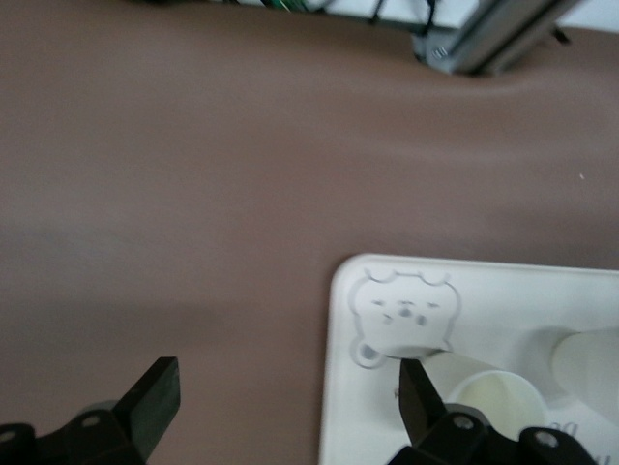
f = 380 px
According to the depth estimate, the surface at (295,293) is 33.2 cm from the camera.
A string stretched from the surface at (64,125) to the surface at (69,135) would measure 0.9 cm.
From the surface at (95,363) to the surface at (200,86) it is 25.6 cm.
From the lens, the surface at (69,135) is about 31.9 cm away.
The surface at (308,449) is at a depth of 33.0 cm.
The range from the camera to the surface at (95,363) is 31.6 cm.
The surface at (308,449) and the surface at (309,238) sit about 18.6 cm from each other.
